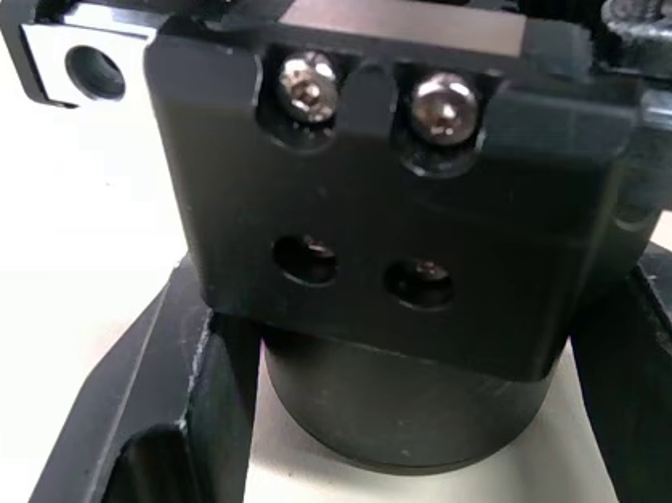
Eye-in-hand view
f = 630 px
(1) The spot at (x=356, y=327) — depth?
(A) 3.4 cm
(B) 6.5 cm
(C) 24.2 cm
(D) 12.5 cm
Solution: B
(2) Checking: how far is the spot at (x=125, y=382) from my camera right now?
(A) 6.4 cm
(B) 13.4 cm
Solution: A
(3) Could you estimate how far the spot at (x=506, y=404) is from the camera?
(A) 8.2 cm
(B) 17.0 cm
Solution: A
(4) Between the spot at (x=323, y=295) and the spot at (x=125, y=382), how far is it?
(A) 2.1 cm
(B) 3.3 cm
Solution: A
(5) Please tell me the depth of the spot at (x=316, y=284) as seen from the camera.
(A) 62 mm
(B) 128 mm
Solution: A
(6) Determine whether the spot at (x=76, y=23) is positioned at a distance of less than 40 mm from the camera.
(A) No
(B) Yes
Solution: A
